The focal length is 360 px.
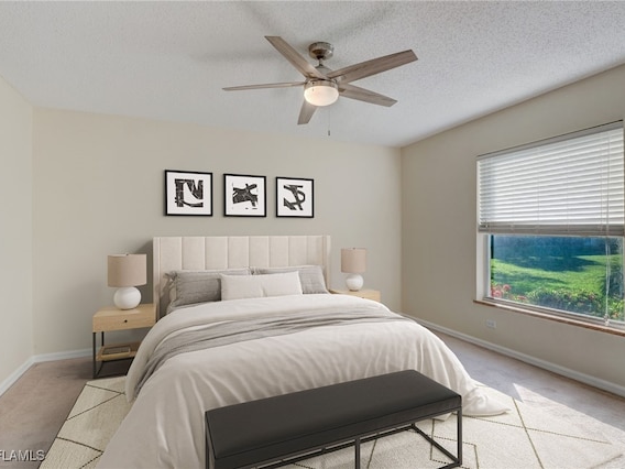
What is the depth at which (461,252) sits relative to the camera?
4.44m

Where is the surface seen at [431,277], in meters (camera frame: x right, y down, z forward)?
(1.65, 0.60, 4.95)

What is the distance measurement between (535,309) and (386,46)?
2953mm

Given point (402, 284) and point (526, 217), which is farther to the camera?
point (402, 284)

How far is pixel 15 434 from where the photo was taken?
95.9 inches

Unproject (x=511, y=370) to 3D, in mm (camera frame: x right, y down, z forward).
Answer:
(1902, 1300, 3414)

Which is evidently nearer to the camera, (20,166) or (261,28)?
(261,28)

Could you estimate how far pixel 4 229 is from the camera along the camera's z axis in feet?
10.5

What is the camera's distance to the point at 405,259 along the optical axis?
5.47m

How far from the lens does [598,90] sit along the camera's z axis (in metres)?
3.01

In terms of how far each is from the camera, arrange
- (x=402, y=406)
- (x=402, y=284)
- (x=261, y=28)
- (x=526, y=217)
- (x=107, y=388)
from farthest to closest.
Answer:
1. (x=402, y=284)
2. (x=526, y=217)
3. (x=107, y=388)
4. (x=261, y=28)
5. (x=402, y=406)

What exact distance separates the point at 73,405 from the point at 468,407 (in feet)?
9.69

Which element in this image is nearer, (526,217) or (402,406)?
(402,406)

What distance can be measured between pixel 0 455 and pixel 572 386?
416 cm

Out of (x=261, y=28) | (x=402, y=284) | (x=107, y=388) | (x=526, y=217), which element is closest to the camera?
(x=261, y=28)

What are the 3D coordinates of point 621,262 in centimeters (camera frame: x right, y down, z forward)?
(257, 23, 295)

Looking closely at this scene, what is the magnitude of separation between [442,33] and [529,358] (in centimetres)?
313

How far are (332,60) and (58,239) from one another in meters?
3.33

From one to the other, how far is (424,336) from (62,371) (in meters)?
3.40

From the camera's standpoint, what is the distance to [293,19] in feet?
7.32

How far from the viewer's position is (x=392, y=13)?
2.19 metres

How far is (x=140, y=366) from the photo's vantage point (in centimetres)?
274

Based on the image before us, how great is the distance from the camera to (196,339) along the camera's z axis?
7.71 feet
